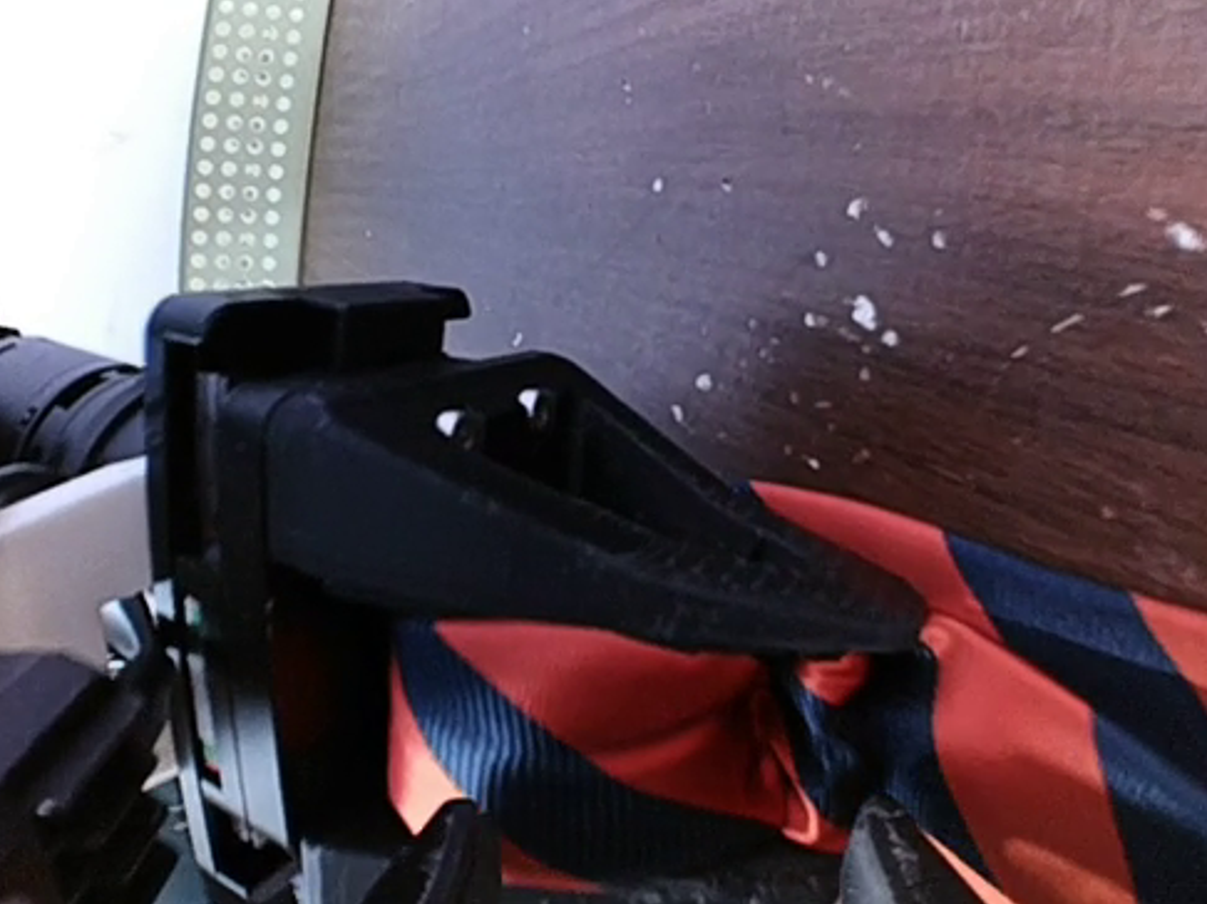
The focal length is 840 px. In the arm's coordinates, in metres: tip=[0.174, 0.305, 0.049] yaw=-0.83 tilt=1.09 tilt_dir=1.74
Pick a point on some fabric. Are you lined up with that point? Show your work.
Fabric: at (1183, 795)
Going straight down, the gripper lands at: (666, 838)
Gap right in the picture ~ 0.047 m
Gap up in the picture ~ 0.007 m
Picture right, in the arm's axes = (cos(yaw), sin(yaw)) = (cos(-0.83), sin(-0.83)) = (0.675, -0.738)
Picture up, in the arm's axes = (-sin(yaw), cos(yaw)) = (0.738, 0.675)
Move = gap right * picture right + gap up * picture up = 0.047 * (0.675, -0.738) + 0.007 * (0.738, 0.675) = (0.037, -0.030) m
Goal = tip + move = (0.174, 0.305) + (0.037, -0.030) = (0.211, 0.275) m
Distance to move = sqrt(0.037**2 + (-0.030)**2) = 0.048 m
Lined up (within 0.02 m)? 0.048 >= 0.02, so no
